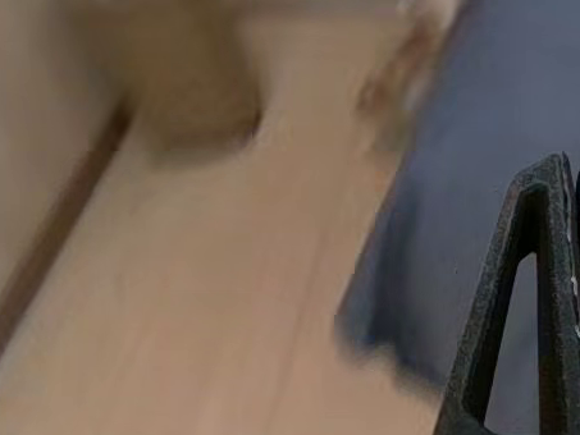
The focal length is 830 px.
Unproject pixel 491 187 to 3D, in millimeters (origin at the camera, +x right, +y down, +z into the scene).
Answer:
(98, -15, 400)

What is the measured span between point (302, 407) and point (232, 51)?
22.40 inches

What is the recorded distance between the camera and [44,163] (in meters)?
1.313

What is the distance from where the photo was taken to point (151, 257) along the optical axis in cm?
132.2

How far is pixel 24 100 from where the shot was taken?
1270mm

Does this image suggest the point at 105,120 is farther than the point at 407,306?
Yes

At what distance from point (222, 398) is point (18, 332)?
34.5 centimetres

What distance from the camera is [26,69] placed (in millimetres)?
1264

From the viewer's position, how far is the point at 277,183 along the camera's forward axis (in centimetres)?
134.0

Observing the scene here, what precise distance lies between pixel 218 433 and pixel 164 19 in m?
0.574

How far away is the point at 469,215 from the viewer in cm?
40.9

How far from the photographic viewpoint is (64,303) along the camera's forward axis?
131.5cm

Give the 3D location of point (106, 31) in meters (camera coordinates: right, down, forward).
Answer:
(-0.246, -0.262, 1.261)

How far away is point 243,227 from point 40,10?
411 millimetres

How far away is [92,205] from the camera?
1425 mm

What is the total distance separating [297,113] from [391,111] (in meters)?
0.162

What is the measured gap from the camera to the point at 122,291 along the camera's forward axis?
4.265 feet

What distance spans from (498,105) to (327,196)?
0.884 m

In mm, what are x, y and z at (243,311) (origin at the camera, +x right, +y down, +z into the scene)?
(-58, 131, 1211)
